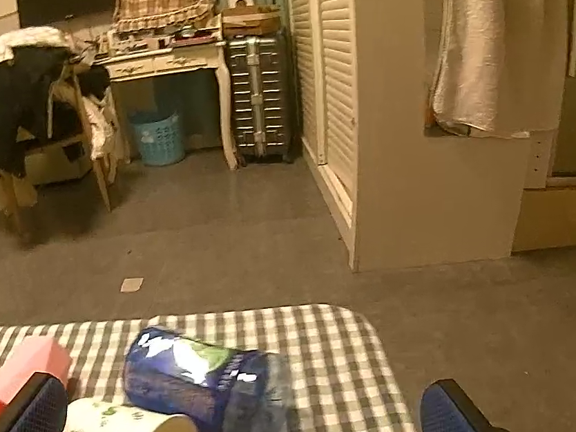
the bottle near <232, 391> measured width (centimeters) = 5.5
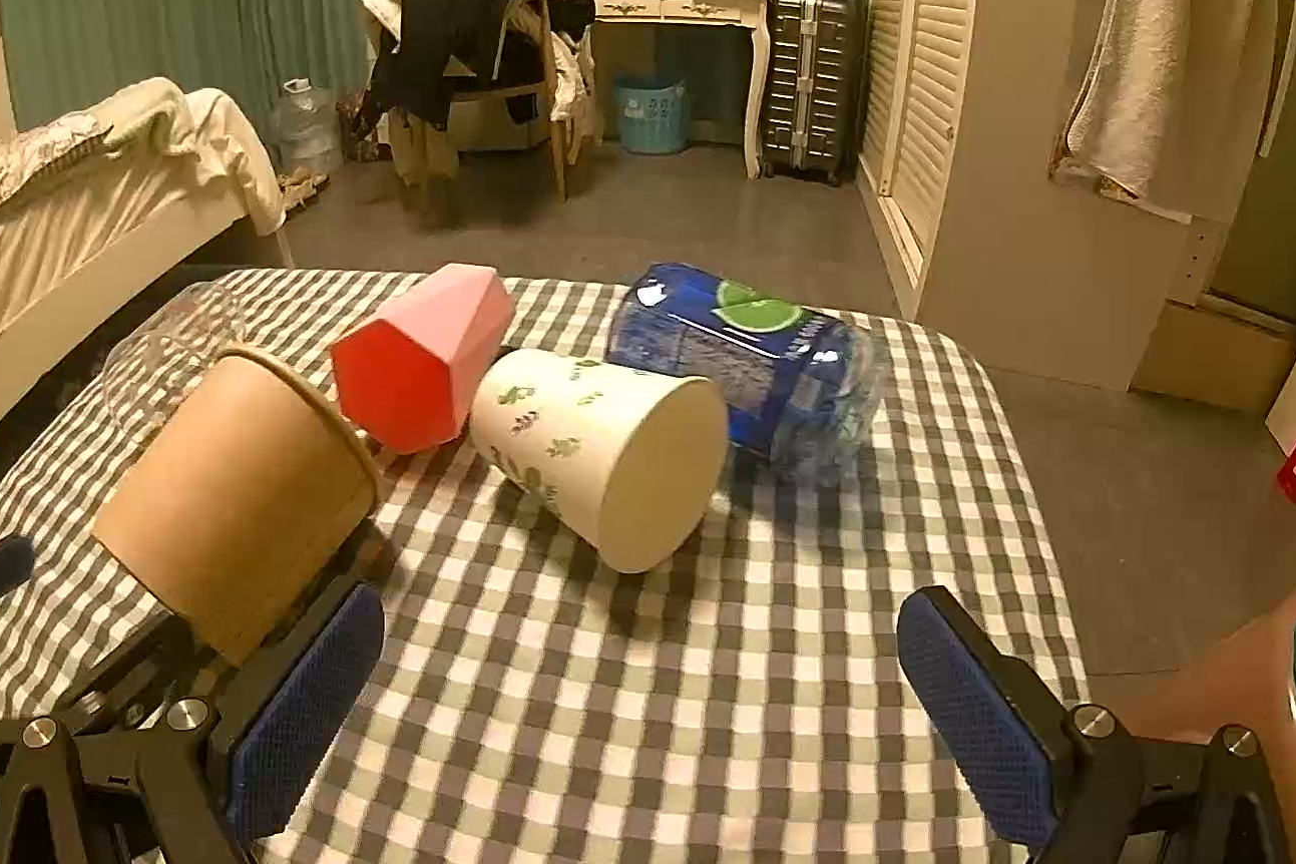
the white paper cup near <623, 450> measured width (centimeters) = 6.0
